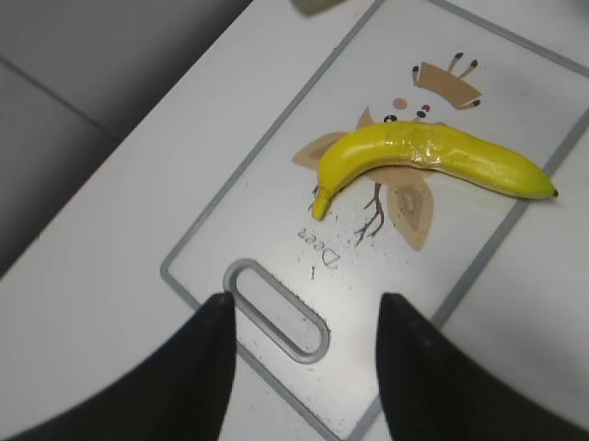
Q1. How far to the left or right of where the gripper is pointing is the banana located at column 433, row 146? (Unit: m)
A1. right 0.102 metres

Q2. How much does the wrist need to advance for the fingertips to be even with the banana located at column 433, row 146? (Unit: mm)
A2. approximately 246 millimetres

